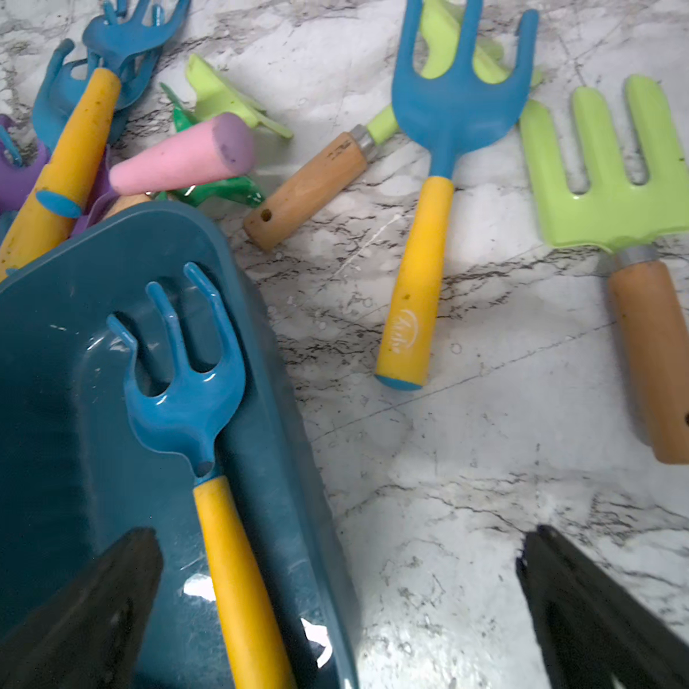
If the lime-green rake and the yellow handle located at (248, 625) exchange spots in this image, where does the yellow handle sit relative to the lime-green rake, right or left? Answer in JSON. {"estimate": "right"}
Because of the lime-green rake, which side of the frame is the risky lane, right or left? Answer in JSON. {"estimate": "right"}
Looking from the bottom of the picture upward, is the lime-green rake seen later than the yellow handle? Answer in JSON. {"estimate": "yes"}
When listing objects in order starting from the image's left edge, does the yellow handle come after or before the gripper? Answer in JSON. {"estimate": "before"}
